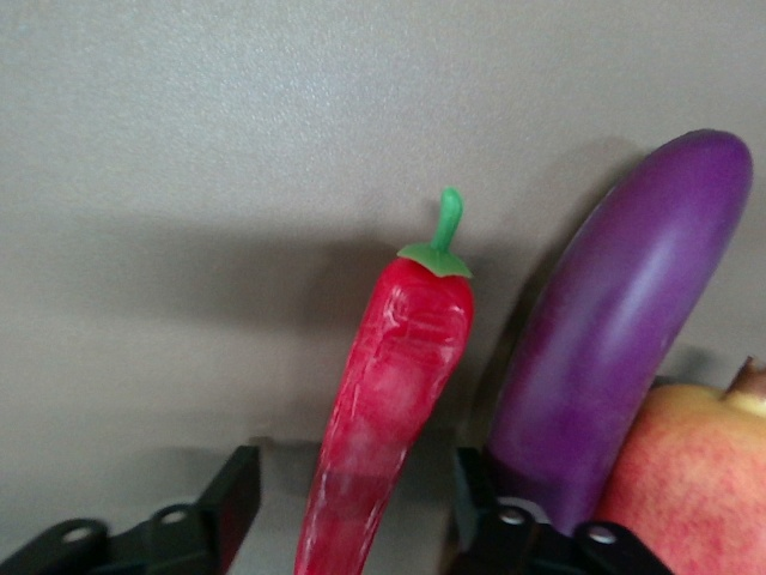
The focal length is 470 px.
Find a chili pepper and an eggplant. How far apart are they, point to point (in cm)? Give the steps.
Chili pepper: at (408, 347), depth: about 13.2 cm
Eggplant: at (626, 284), depth: about 12.1 cm
Difference across the image: about 5.9 cm
Depth difference = 13.2 - 12.1 = 1.1 cm
Distance = sqrt(difference across the image^2 + depth difference^2) = sqrt(5.9^2 + 1.1^2) = 6.0 cm
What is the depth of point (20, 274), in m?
0.130
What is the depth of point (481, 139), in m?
0.141
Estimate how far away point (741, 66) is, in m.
0.149
